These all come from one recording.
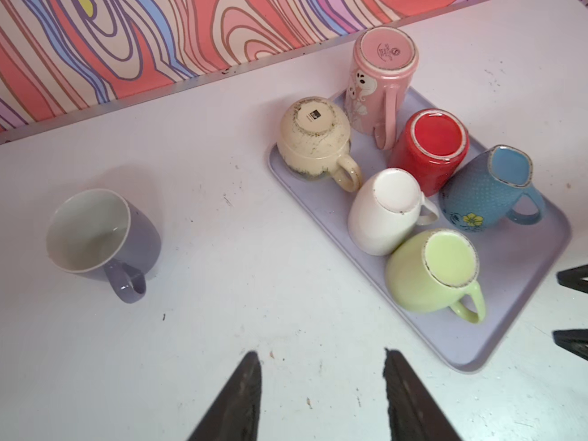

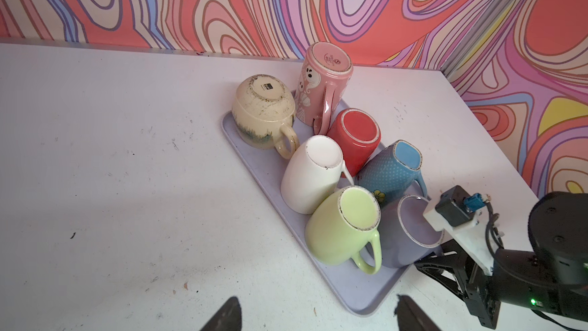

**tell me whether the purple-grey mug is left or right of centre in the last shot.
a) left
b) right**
b

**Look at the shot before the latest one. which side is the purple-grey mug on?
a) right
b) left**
b

